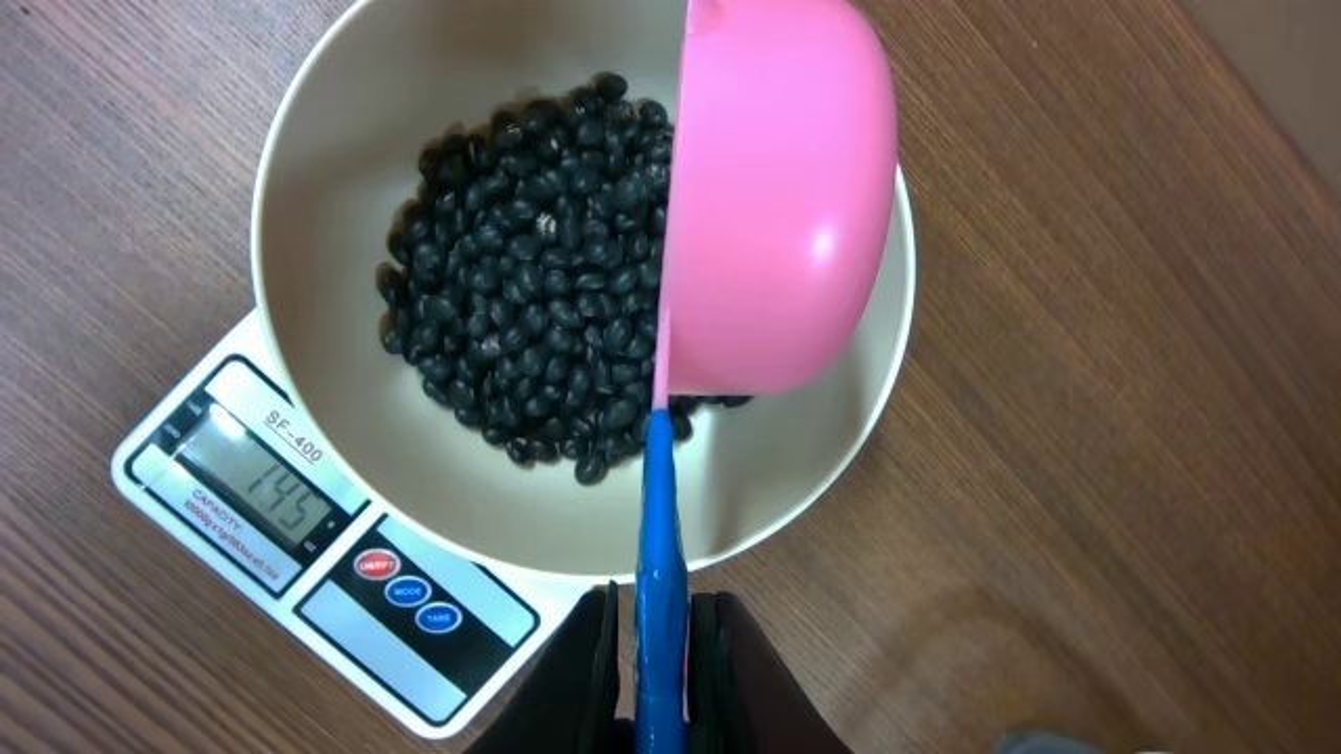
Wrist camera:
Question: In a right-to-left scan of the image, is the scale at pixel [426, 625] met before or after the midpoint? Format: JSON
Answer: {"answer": "after"}

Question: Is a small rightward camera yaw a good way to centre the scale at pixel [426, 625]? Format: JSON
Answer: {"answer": "no"}

